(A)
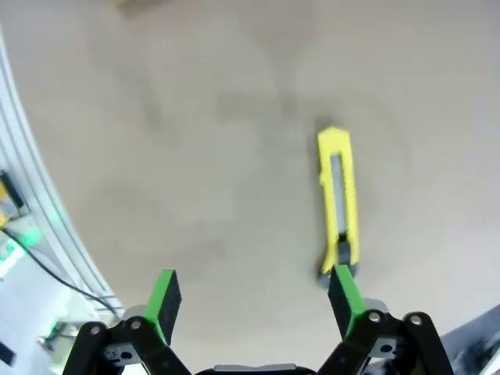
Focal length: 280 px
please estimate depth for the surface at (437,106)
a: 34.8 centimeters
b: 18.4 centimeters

b: 18.4 centimeters

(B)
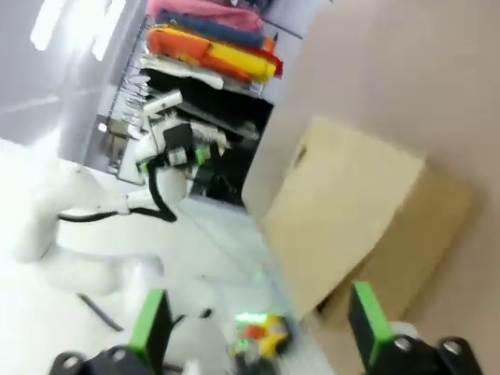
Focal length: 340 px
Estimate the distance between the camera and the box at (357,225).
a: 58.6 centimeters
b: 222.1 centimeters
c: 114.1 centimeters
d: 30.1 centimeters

d: 30.1 centimeters

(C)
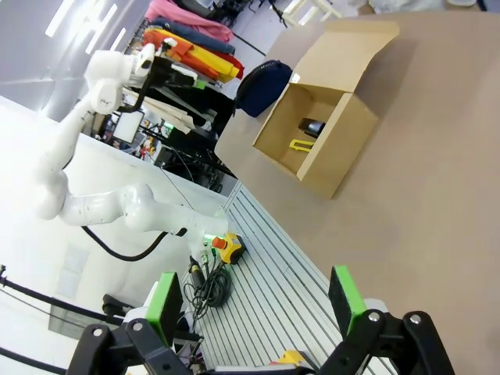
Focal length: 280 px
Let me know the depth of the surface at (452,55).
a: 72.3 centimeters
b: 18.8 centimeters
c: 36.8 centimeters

c: 36.8 centimeters

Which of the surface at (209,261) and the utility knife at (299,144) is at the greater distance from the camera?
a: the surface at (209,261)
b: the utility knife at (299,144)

a: the surface at (209,261)

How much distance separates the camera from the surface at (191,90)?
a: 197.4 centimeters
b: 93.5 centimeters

a: 197.4 centimeters

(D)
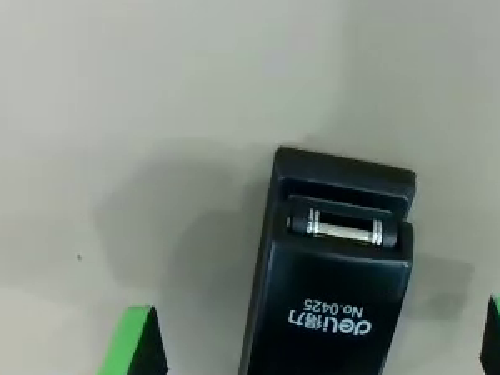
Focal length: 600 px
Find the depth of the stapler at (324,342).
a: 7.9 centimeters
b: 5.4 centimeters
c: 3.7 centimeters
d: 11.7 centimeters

d: 11.7 centimeters

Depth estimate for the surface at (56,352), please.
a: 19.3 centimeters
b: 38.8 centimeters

a: 19.3 centimeters

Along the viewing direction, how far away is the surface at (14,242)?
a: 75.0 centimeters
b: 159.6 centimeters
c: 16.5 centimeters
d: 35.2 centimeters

c: 16.5 centimeters

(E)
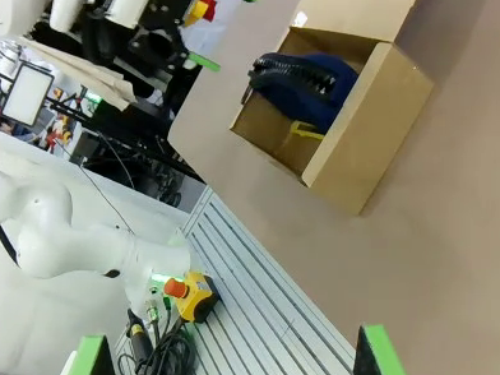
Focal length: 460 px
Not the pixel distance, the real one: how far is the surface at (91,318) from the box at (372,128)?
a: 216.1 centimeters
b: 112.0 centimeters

a: 216.1 centimeters

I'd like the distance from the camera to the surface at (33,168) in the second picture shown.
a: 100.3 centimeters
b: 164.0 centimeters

b: 164.0 centimeters

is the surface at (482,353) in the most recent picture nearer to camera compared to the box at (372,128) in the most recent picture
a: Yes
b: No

a: Yes

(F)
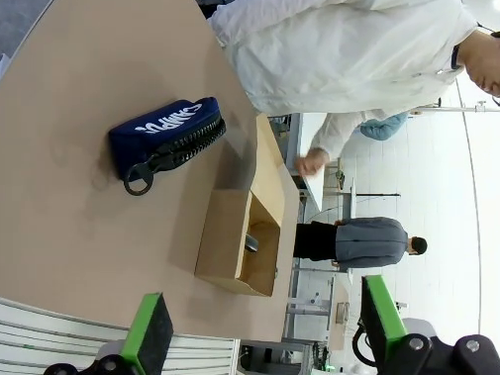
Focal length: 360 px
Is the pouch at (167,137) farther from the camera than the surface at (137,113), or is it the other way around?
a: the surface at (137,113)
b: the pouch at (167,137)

a: the surface at (137,113)

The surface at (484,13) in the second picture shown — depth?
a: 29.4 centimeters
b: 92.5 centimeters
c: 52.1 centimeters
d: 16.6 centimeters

a: 29.4 centimeters

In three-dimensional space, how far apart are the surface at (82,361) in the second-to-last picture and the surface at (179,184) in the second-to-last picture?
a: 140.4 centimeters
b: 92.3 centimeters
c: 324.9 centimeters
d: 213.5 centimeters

c: 324.9 centimeters

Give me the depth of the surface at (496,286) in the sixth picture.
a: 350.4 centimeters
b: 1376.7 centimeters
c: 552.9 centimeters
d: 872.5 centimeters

a: 350.4 centimeters

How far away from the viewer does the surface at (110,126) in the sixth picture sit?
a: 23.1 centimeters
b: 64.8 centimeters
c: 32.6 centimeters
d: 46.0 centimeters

d: 46.0 centimeters

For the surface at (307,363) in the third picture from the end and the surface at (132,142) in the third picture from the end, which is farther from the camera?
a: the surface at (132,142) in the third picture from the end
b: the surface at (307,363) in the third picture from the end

a: the surface at (132,142) in the third picture from the end

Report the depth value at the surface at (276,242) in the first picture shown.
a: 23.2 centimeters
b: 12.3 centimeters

a: 23.2 centimeters

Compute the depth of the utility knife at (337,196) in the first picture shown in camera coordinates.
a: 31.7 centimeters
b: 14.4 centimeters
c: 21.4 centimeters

c: 21.4 centimeters

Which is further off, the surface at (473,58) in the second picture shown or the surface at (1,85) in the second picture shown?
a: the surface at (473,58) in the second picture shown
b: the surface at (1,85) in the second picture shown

b: the surface at (1,85) in the second picture shown

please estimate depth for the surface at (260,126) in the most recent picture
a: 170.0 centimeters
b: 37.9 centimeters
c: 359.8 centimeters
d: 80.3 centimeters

d: 80.3 centimeters

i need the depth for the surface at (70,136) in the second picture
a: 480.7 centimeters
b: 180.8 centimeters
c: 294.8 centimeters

a: 480.7 centimeters

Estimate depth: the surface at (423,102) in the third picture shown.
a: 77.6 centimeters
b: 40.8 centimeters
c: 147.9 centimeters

b: 40.8 centimeters

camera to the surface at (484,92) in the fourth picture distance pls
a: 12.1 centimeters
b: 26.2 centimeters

a: 12.1 centimeters

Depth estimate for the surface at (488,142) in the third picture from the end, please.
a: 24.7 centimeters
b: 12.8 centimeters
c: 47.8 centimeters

b: 12.8 centimeters

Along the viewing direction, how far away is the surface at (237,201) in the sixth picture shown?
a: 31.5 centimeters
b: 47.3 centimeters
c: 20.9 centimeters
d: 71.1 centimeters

d: 71.1 centimeters

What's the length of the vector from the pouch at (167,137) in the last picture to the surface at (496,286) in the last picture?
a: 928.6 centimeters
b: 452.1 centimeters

b: 452.1 centimeters

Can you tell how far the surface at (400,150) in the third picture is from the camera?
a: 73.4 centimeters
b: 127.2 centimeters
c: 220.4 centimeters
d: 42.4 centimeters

d: 42.4 centimeters

